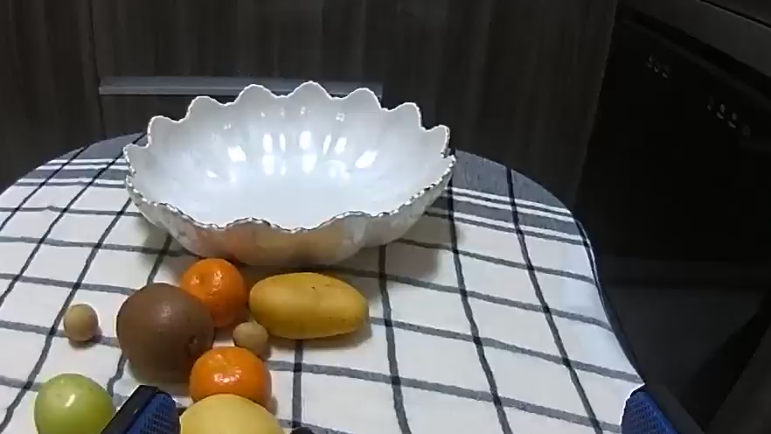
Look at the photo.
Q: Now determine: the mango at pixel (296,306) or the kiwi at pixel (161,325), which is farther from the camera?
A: That's the mango.
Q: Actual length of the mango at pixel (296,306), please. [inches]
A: Looks like 3.0 inches.
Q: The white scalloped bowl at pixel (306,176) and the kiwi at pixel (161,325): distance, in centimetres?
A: That's roughly 27.1 centimetres.
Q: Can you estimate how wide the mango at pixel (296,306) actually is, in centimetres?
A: About 4.3 centimetres, judging by the image.
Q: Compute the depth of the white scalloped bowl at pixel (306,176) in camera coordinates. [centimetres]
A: 52.6 centimetres, roughly.
